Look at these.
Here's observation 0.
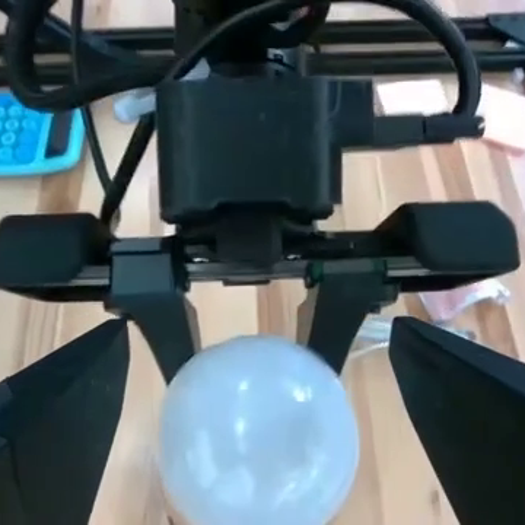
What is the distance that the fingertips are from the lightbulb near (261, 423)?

~0.031 meters

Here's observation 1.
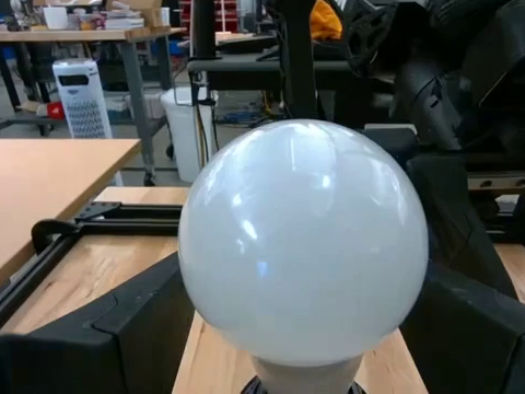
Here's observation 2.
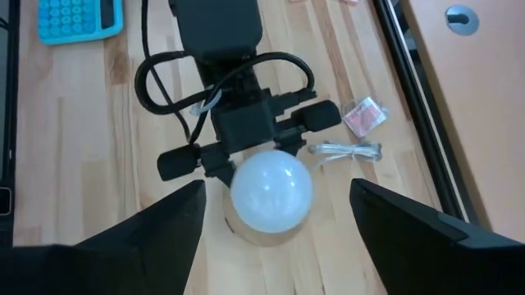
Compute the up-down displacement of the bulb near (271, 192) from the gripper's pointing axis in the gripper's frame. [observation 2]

0.043 meters down

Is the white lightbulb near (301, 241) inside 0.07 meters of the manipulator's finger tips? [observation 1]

Yes

